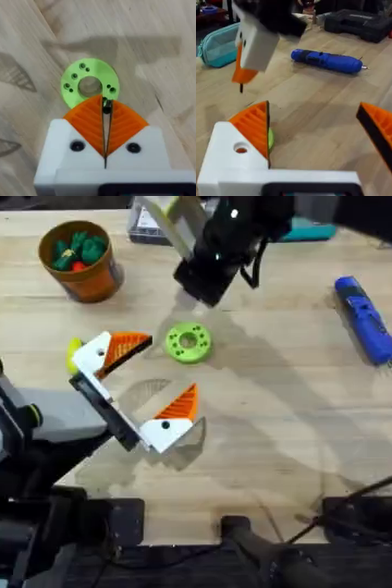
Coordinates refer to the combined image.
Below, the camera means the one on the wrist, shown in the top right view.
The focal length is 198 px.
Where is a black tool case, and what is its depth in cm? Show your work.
Position in the image: (357, 24)
Opposite edges: (324, 18), (390, 31)
Span in pixels = √((390 − 324)² + (31 − 18)²) = 67 px
True span ≈ 26.0 cm
Depth = focal length × true span ÷ span in pixels = 198 × 26.0 ÷ 67 = 76.8 cm
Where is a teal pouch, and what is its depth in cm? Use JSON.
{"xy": [219, 46], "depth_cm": 59.8}
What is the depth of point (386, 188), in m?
0.30
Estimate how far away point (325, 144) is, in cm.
37.2
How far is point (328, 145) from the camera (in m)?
0.37
